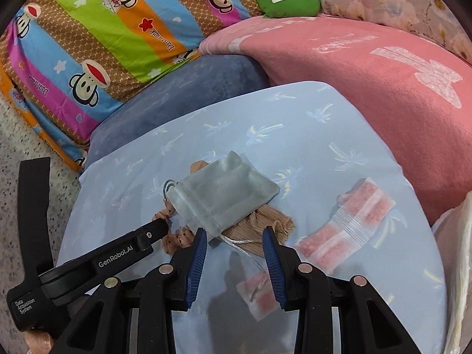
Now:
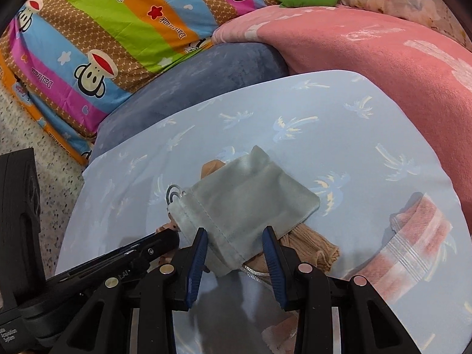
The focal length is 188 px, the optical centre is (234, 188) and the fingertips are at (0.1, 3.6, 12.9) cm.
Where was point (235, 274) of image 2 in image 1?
[215, 241]
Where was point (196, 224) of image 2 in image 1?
[187, 203]
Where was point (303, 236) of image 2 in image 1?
[266, 212]
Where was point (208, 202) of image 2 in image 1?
[196, 188]
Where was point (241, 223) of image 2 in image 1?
[221, 203]
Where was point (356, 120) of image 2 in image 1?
[315, 125]
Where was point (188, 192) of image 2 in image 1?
[181, 182]
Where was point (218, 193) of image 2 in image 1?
[203, 183]
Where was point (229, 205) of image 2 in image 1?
[212, 191]
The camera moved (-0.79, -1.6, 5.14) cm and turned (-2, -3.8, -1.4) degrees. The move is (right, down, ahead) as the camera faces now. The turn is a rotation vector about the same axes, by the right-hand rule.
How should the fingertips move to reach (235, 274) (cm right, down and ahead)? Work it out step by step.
In image 1: (215, 241)
Lens distortion: too large to triangulate
Depth ≈ 13.0 cm
Right of the camera ≈ 0.1 cm
Down from the camera ≈ 6.4 cm
From the fingertips = (right, down, depth) - fingertips = (0.1, 6.4, 13.0) - (0.1, 3.6, 12.9) = (0.0, 2.8, 0.1) cm
Is that point where the fingertips would close? no
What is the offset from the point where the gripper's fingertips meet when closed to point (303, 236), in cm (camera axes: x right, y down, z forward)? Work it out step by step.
In image 1: (266, 212)
Lens distortion: too large to triangulate
Depth ≈ 12.0 cm
Right of the camera ≈ 4.8 cm
Down from the camera ≈ 3.3 cm
From the fingertips = (right, down, depth) - fingertips = (4.8, 3.3, 12.0) - (0.1, 3.6, 12.9) = (4.7, -0.3, -0.9) cm
Is that point where the fingertips would close? maybe
